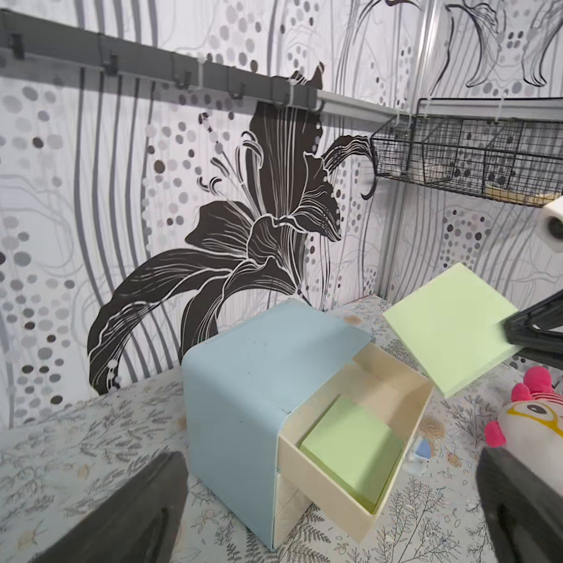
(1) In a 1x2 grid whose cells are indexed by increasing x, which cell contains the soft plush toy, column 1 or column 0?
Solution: Column 1.
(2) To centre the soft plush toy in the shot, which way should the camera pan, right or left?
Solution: Right.
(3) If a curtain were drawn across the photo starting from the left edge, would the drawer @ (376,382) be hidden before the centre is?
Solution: No.
